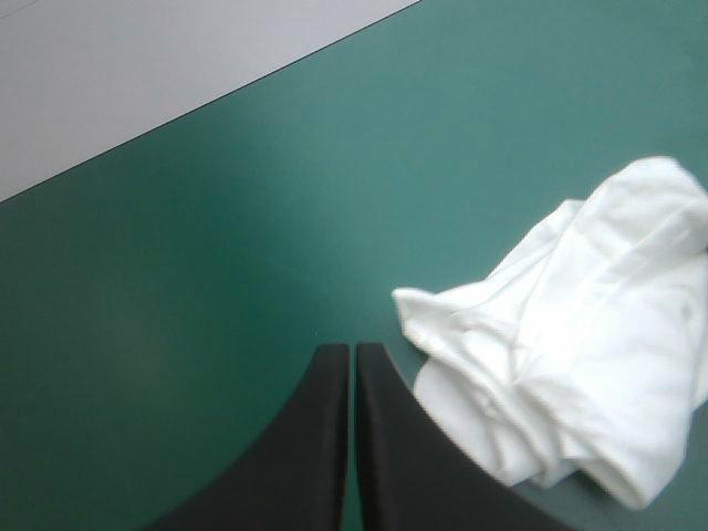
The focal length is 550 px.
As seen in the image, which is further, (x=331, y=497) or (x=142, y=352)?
(x=142, y=352)

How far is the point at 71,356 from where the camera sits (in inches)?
20.13

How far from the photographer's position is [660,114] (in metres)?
0.50

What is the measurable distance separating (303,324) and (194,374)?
0.10 meters

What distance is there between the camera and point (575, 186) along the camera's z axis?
486 mm

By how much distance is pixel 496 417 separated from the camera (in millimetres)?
412

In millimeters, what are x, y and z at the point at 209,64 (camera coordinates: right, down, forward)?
(-162, -201, 635)

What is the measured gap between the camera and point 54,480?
0.47m

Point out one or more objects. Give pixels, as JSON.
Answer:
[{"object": "T-shirt", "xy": [585, 364]}]

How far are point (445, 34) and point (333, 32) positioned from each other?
0.12 m

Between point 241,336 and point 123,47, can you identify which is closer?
point 241,336

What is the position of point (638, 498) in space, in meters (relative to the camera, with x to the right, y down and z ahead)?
(0.191, 0.172, 0.366)

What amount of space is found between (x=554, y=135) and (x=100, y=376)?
1.544ft

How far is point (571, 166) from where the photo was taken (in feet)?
1.62

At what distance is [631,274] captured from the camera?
1.414ft

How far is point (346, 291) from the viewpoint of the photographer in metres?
0.49

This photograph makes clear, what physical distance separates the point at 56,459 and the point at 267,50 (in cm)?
46.1

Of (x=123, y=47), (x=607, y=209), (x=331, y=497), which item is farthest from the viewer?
(x=123, y=47)
